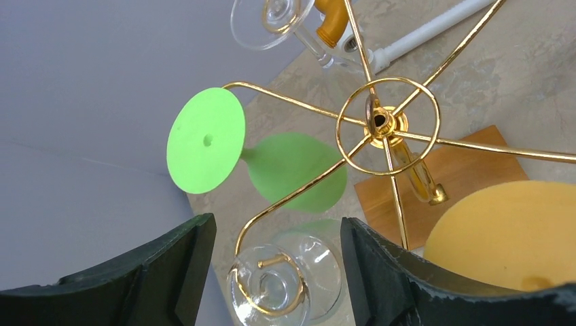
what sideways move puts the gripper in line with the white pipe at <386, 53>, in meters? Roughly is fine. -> 0.16 to the right
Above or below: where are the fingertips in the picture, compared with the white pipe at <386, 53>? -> below
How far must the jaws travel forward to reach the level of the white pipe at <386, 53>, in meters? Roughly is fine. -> 0.38
